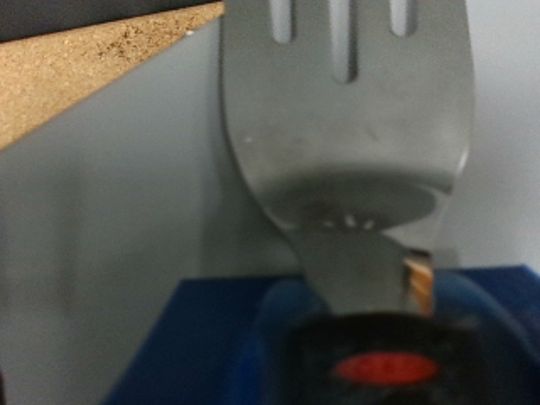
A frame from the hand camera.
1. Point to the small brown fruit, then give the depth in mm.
There isn't a small brown fruit in this view.
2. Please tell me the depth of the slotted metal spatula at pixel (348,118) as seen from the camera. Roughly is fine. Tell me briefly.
Somewhere near 86 mm.
